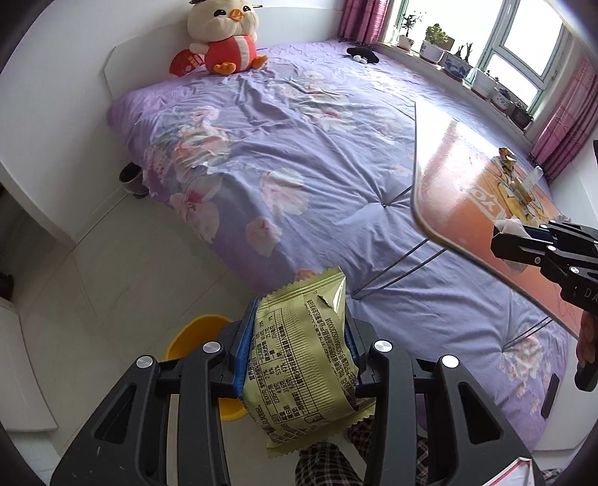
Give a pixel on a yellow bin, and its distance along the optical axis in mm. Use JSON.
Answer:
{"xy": [194, 333], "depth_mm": 466}

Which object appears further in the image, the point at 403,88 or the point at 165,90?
the point at 403,88

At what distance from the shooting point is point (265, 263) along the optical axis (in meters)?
0.426

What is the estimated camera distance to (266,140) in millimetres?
560

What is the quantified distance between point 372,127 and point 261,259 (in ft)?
2.022

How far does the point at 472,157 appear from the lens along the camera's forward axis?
10.31 inches

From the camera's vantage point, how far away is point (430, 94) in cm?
106.8

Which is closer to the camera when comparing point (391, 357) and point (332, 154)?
point (391, 357)

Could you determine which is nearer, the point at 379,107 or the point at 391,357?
the point at 391,357

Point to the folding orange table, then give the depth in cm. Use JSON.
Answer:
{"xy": [456, 180], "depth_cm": 21.4}

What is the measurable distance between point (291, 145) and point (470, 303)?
593 mm

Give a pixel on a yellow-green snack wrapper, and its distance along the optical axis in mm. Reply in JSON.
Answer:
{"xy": [307, 359], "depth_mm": 75}

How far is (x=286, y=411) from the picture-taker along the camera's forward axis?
0.065 m

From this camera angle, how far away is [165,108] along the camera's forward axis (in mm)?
573

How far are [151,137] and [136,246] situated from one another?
598 mm

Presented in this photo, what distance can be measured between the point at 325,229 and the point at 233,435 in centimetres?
78.1

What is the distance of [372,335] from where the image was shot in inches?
3.28

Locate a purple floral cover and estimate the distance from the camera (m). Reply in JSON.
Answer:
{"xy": [299, 157], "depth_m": 0.540}

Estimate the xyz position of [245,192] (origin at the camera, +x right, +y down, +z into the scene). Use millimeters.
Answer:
(-107, -109, 450)

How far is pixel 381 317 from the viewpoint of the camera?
0.386m

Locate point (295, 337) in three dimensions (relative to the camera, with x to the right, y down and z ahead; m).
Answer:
(-0.001, 0.034, 0.081)

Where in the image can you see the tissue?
[508,226]
